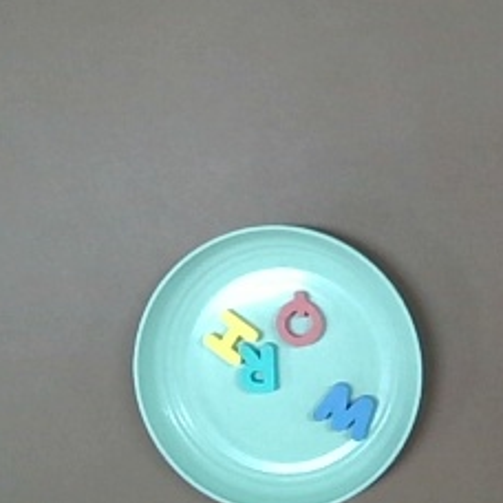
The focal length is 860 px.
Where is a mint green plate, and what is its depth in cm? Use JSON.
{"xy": [259, 451], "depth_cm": 60.7}
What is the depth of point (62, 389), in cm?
62.7
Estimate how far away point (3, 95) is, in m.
0.62
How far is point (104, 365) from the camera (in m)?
0.62
